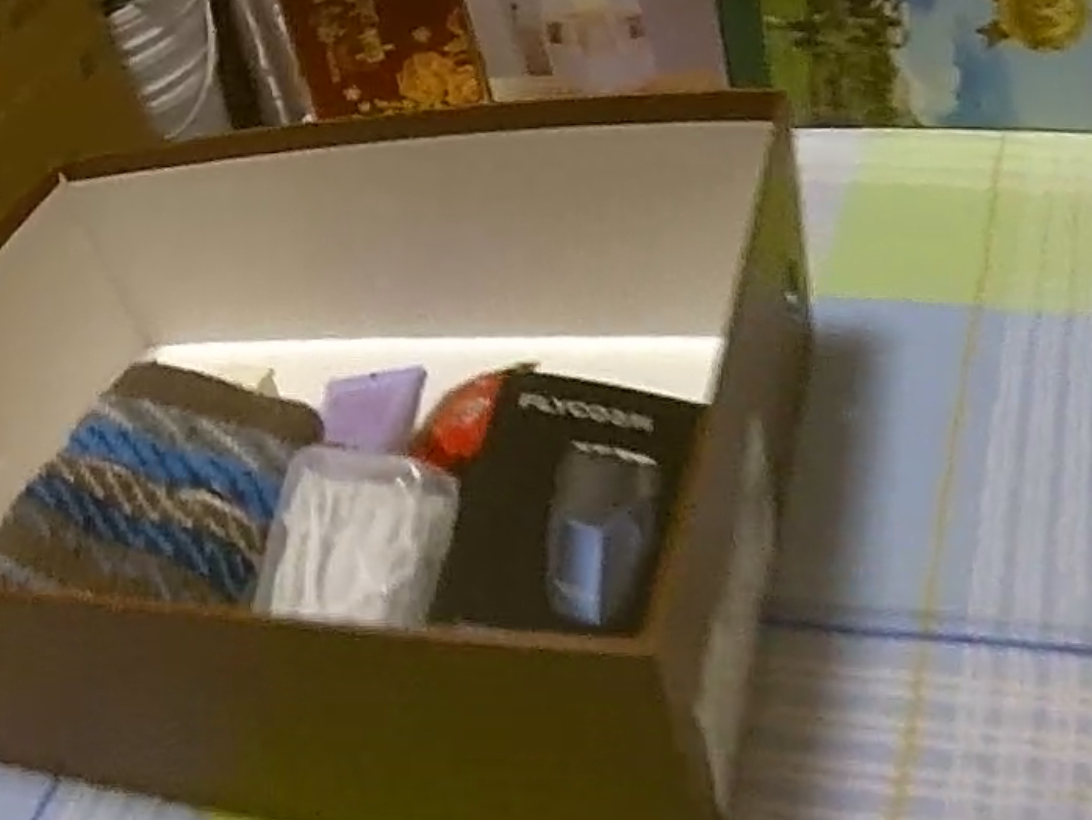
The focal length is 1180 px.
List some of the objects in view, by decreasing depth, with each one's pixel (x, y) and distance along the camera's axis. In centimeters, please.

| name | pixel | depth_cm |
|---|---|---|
| purple object | [376, 412] | 46.6 |
| dark red package | [454, 432] | 40.5 |
| clear plastic container | [354, 537] | 37.4 |
| black Flycom box | [570, 493] | 35.5 |

